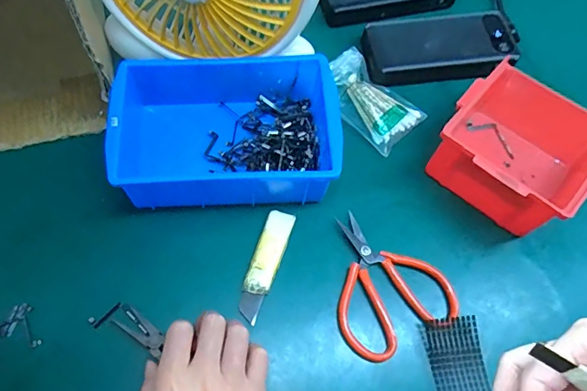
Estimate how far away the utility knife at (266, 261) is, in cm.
40.0
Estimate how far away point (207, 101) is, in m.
0.384
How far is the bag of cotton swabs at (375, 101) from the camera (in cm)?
45.9
